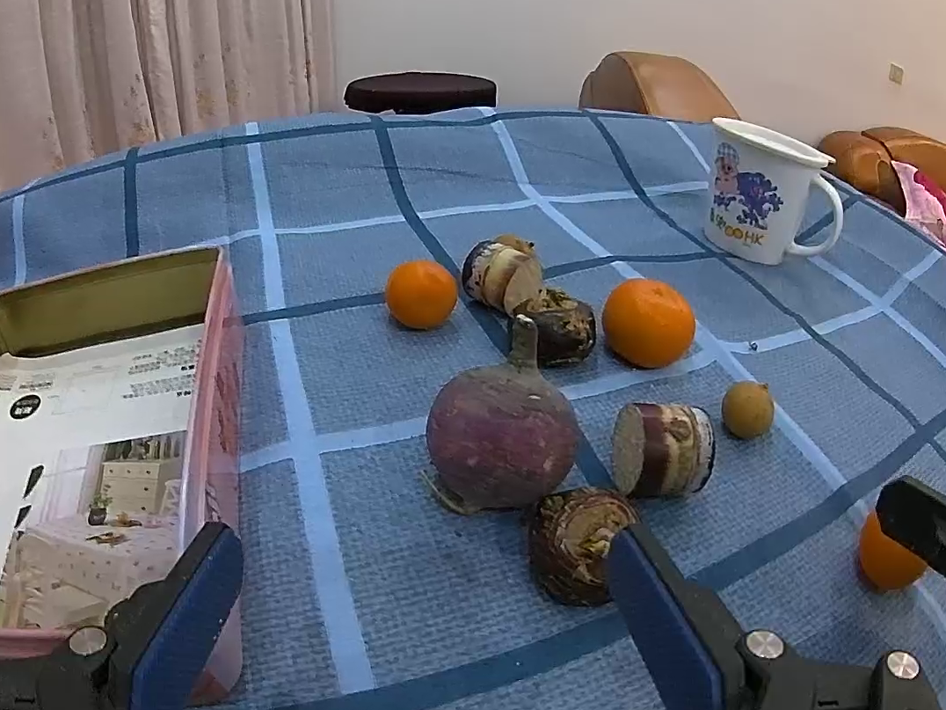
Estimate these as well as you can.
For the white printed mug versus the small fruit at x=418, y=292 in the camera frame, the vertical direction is up.
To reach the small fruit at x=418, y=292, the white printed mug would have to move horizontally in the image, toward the left.
